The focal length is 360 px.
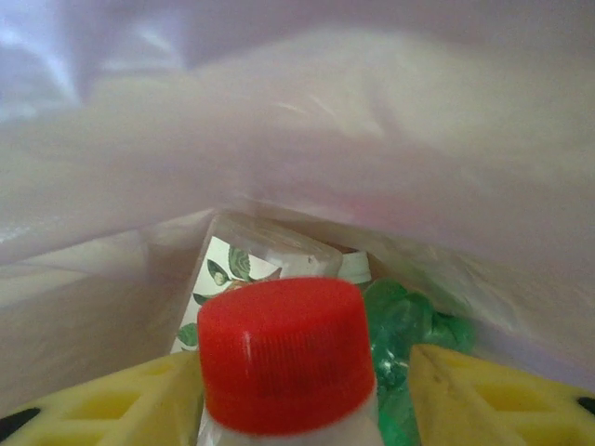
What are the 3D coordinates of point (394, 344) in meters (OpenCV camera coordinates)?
(0.042, 0.053, 0.160)

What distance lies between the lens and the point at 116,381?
7.5 cm

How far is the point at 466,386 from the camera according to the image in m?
0.070

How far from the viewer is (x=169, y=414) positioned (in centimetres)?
7.1

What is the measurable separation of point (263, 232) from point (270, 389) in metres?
0.100

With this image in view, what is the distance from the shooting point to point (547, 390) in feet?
0.225

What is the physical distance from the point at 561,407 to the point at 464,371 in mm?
17

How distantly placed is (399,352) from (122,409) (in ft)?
0.394

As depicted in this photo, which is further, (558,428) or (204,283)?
(204,283)

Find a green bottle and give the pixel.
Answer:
(392, 327)

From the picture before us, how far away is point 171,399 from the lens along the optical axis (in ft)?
0.237

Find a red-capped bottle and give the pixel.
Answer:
(279, 348)

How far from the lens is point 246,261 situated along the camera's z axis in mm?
159

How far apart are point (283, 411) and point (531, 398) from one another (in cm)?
4.7

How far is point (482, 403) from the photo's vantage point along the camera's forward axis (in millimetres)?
65

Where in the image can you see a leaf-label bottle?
(237,269)

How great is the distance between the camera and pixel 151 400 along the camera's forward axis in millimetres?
67

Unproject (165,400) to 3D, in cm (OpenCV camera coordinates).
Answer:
(-2.6, 3.5, 7.0)
